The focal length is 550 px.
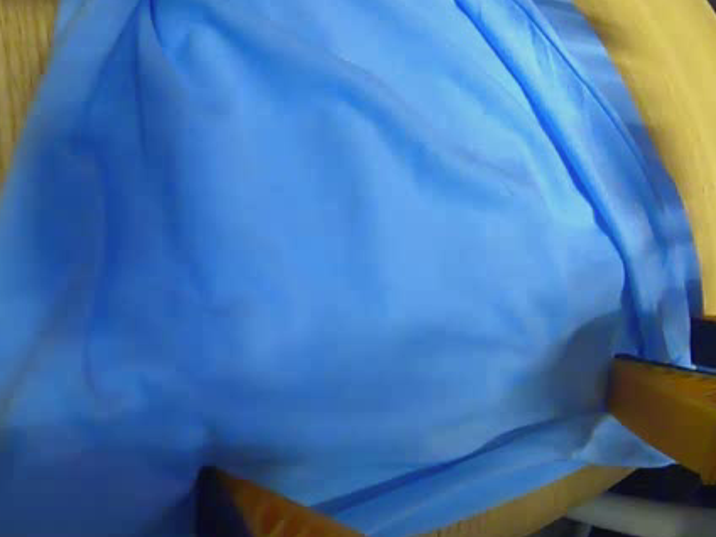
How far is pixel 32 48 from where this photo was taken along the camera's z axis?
13.0cm

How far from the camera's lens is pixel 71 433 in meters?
0.116

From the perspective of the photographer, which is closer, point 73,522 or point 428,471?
point 73,522

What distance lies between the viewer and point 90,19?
0.128 m

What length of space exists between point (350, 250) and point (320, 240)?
1.0 centimetres

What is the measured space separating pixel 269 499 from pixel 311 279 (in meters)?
0.069

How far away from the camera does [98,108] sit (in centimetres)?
13.2

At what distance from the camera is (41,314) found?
118 mm

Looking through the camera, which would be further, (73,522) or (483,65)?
(483,65)

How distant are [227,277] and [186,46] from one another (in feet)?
0.257

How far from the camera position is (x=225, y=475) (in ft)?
0.443

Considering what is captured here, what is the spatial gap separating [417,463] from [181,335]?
9.3 cm

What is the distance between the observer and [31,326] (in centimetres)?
11.6

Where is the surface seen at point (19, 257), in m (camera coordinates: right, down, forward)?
(-0.086, -0.003, 0.118)

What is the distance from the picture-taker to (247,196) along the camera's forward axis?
0.146m

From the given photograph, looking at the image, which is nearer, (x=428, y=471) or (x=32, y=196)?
(x=32, y=196)

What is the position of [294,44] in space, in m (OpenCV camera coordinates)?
(-0.013, -0.076, 0.154)

